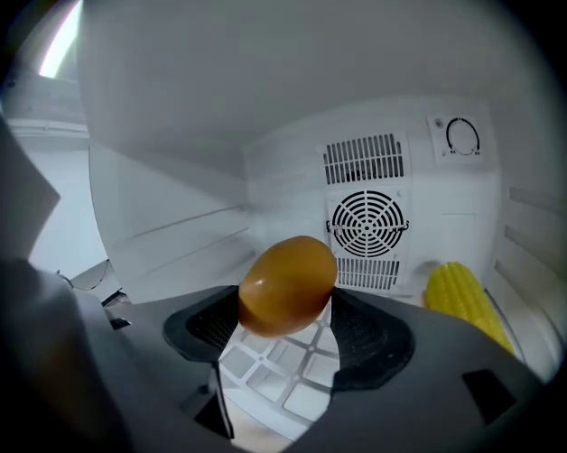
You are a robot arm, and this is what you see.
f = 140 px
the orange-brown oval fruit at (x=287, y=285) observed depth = 7.7 centimetres
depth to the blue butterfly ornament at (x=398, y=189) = no blue butterfly ornament in view
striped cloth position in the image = not in view
